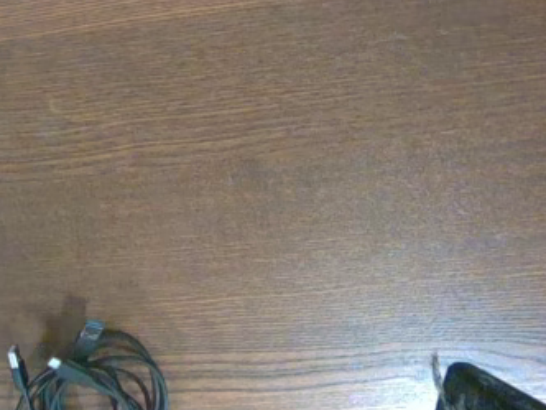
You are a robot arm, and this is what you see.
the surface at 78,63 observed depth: 15 inches
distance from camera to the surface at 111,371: 15 inches
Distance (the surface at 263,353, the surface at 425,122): 8 inches
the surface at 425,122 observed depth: 15 inches
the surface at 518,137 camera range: 16 inches
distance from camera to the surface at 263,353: 15 inches
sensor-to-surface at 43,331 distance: 15 inches
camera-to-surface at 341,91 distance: 15 inches
